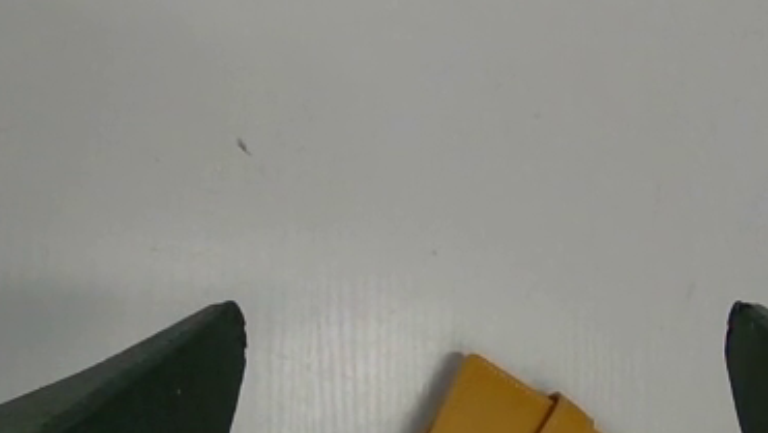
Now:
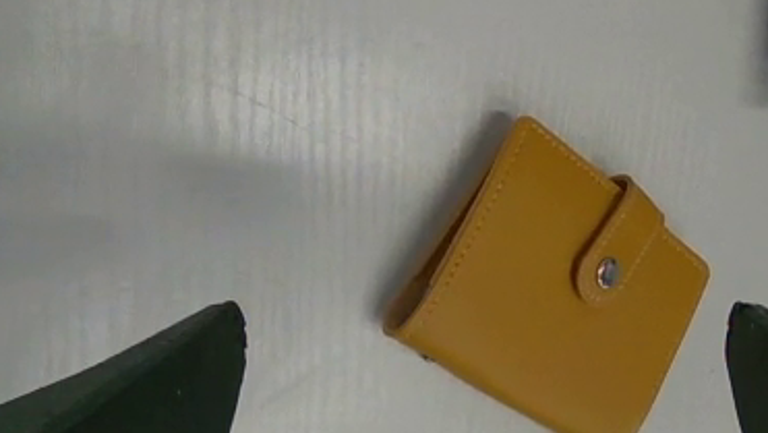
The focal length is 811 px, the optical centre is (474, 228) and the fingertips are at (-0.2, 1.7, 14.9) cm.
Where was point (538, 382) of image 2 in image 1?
out of view
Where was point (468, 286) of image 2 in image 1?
out of view
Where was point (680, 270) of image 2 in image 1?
out of view
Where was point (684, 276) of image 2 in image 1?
out of view
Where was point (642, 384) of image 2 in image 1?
out of view
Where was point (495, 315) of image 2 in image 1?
out of view
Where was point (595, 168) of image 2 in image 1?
[531, 388]
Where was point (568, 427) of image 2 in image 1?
out of view
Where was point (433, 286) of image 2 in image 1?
out of view
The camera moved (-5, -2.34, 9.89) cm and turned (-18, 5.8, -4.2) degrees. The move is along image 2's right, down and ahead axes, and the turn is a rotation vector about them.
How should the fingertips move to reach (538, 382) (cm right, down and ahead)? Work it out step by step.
Match in image 1: out of view, so can't triangulate
Estimated depth ≈ 25.3 cm
Right of the camera = (x - centre x) * depth / focal length = (538 - 474) * 25.3 / 811 = 2.0 cm
Down from the camera = (y - centre y) * depth / focal length = (382 - 228) * 25.3 / 811 = 4.8 cm
Offset = (right, down, depth) - fingertips = (2.0, 4.8, 25.3) - (-0.2, 1.7, 14.9) = (2.2, 3.1, 10.4) cm
Between the fingers? no
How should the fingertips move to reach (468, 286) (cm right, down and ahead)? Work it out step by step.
Match in image 1: out of view, so can't triangulate
Estimated depth ≈ 23.1 cm
Right of the camera = (x - centre x) * depth / focal length = (468 - 474) * 23.1 / 811 = -0.2 cm
Down from the camera = (y - centre y) * depth / focal length = (286 - 228) * 23.1 / 811 = 1.7 cm
Offset = (right, down, depth) - fingertips = (-0.2, 1.7, 23.1) - (-0.2, 1.7, 14.9) = (0.0, 0.0, 8.2) cm
Between the fingers? no
